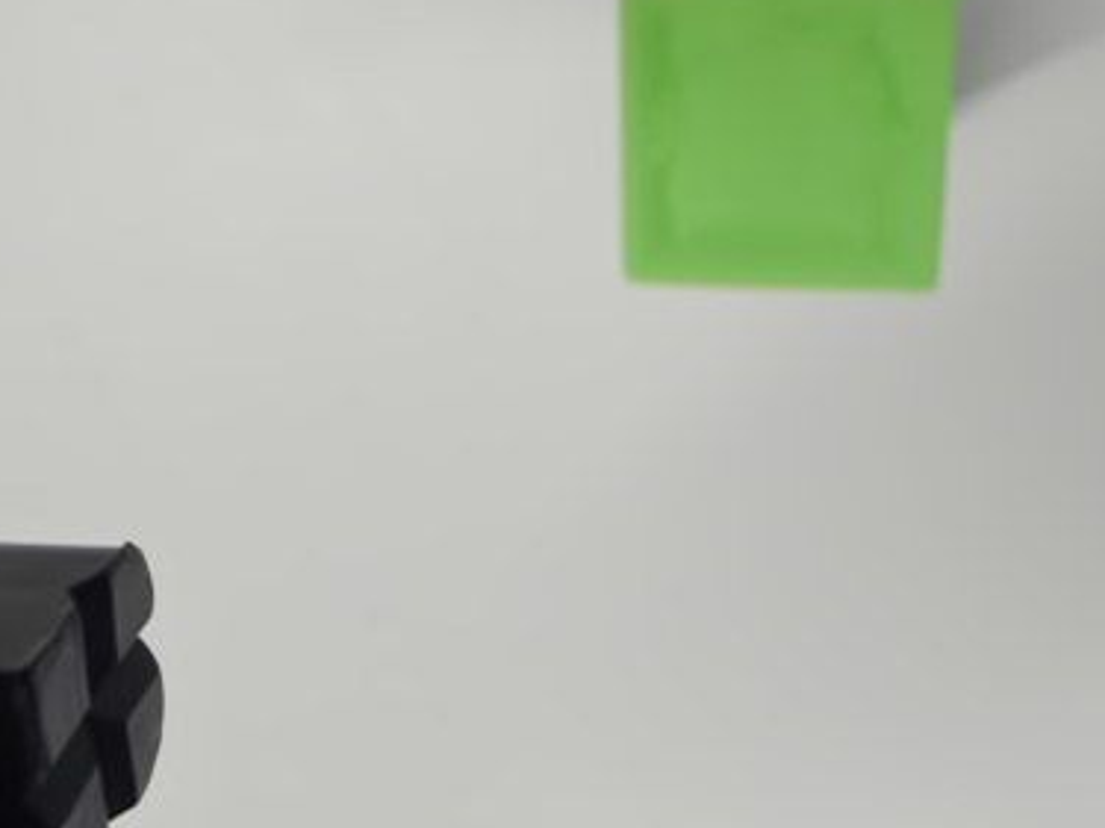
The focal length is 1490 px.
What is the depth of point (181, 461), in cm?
37.6
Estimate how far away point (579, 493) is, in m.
0.378
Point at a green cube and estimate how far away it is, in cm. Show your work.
Pixel: (785, 45)
Edges: (625, 100), (946, 108)
Size in the image = √((946 − 625)² + (108 − 100)²) = 321 px
Real size ≈ 5.1 cm
Distance = focal length × real size / size in the image = 1490 × 5.1 / 321 = 23.7 cm
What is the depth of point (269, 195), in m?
0.354
